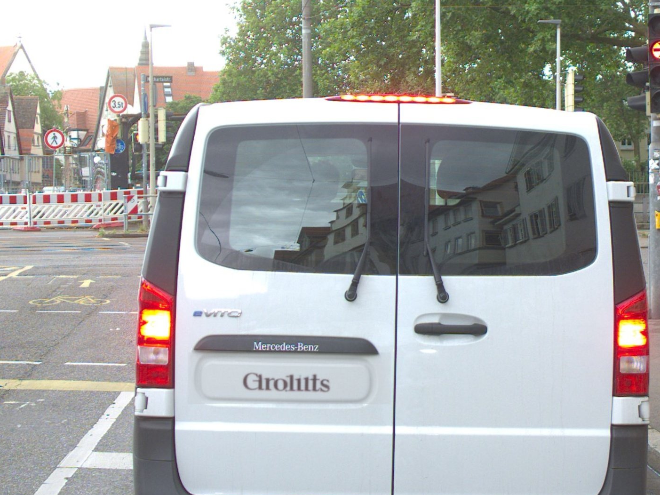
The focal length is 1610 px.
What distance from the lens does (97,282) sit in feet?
74.5

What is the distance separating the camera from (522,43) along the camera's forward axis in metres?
55.3

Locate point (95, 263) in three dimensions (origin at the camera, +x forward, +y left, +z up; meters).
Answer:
(27.60, 4.00, -0.28)

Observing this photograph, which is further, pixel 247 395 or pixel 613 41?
pixel 613 41

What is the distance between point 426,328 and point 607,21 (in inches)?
1762

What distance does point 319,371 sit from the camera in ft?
18.0

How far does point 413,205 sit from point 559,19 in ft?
121

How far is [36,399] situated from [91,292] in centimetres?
944

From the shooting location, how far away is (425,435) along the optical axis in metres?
5.46

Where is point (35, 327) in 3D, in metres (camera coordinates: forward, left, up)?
(16.50, 2.99, -0.80)

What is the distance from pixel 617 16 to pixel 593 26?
805 millimetres

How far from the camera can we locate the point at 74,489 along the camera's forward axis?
8357mm

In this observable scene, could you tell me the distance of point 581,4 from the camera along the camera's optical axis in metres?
42.0

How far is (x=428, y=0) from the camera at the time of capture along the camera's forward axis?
4441 cm

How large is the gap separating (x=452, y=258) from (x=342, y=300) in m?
0.40

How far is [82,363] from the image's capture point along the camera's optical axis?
13506 mm

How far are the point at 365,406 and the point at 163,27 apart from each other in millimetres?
35711

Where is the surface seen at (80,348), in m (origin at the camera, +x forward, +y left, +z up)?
(14.59, 2.25, -0.91)

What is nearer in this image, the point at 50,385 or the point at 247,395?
the point at 247,395

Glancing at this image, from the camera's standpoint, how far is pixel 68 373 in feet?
42.4

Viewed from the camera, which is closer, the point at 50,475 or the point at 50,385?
the point at 50,475

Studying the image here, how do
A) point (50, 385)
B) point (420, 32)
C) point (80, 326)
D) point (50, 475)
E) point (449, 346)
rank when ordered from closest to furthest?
point (449, 346), point (50, 475), point (50, 385), point (80, 326), point (420, 32)

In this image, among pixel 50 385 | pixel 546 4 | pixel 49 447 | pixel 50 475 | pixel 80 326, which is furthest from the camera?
pixel 546 4
